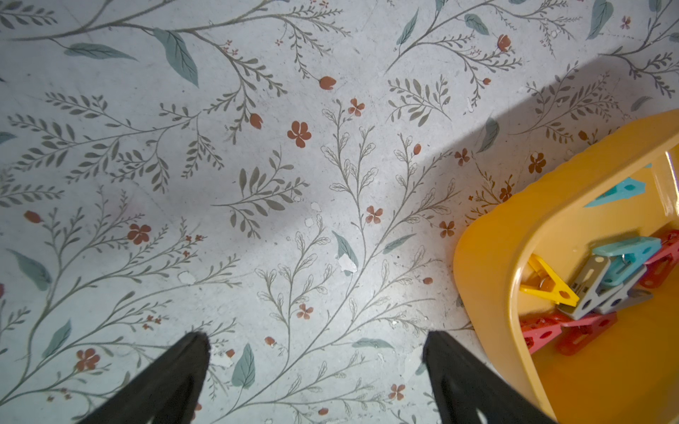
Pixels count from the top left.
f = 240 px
Is the yellow clothespin at (545, 286) farther from the left or right edge of the photo? Left.
Where would you grab the red clothespin at (581, 334), its left or right side, to pull it in toward the middle of the image? Left.
If the yellow clothespin at (545, 286) is the target, is a leftward correction in the camera view the wrong move? Yes.
